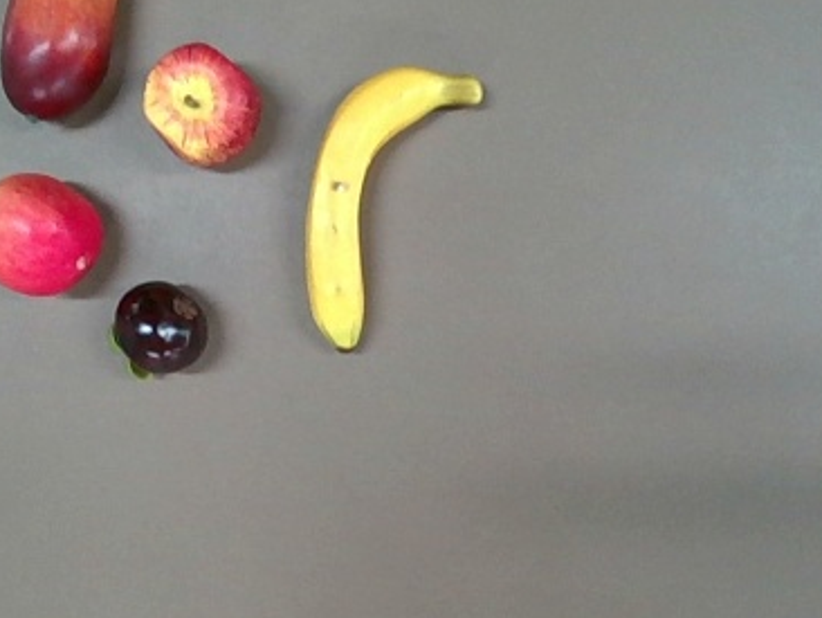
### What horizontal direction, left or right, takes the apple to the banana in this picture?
right

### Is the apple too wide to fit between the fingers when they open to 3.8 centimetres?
yes

